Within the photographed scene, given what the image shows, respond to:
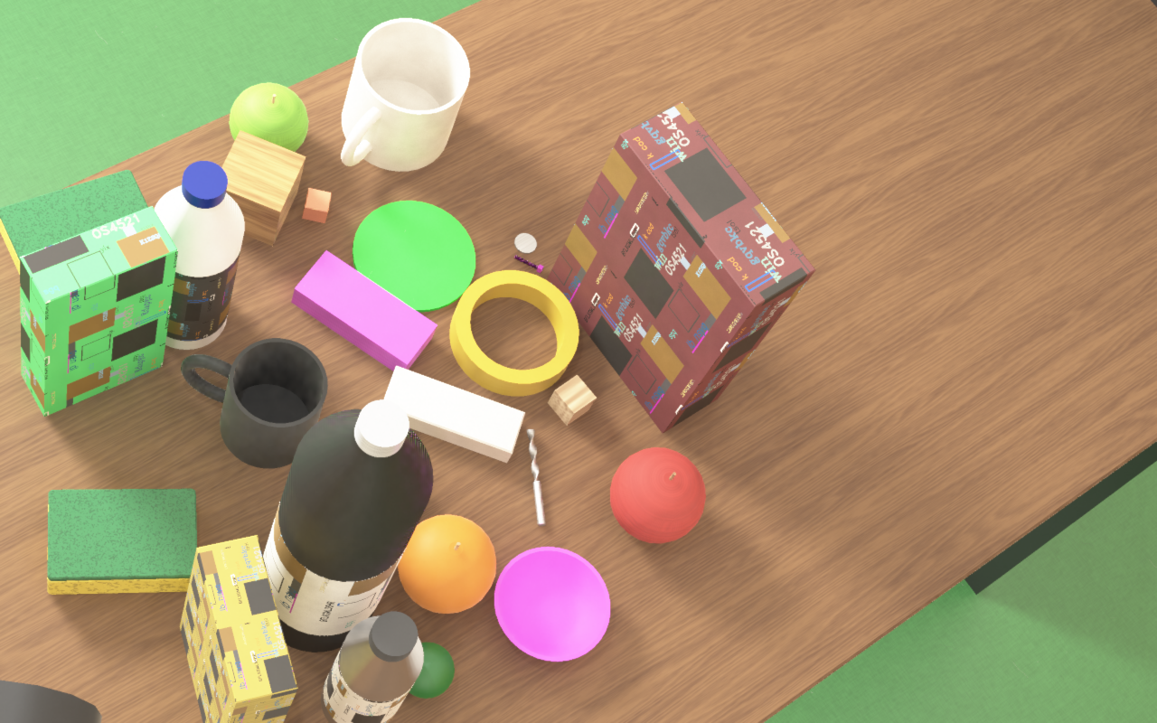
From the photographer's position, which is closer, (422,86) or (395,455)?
(395,455)

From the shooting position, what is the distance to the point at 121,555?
1323mm

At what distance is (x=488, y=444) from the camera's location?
144.7 centimetres

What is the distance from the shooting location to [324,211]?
4.925ft

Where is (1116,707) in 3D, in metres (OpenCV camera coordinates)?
(0.718, 0.461, 2.542)

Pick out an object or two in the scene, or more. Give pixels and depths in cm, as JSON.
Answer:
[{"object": "ball", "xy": [434, 671], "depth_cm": 134.1}]

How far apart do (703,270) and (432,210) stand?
0.290 metres

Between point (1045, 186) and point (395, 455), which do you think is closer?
point (395, 455)

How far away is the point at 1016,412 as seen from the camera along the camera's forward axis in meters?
1.606

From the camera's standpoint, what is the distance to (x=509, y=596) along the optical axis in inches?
55.55

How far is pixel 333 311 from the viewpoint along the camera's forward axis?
4.790 feet

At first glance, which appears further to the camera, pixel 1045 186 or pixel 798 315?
pixel 1045 186

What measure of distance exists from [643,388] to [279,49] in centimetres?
132.8

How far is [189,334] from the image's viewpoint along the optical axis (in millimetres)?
1419

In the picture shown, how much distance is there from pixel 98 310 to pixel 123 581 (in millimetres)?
192

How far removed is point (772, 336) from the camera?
5.175 feet

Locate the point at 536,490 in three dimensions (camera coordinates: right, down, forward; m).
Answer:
(-0.032, 0.099, 1.457)

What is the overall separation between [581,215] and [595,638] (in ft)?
1.047
